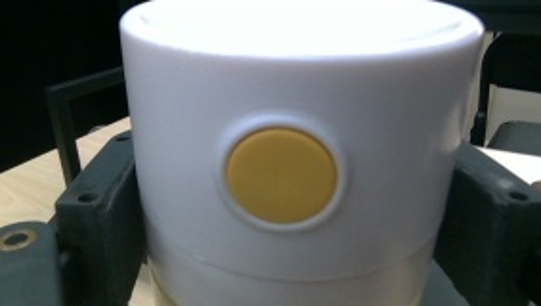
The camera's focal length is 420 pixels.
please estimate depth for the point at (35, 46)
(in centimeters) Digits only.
126.8
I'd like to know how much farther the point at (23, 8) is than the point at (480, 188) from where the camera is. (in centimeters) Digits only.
113.6
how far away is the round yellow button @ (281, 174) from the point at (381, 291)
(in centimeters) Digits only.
2.8
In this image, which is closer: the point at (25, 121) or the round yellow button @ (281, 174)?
round yellow button @ (281, 174)
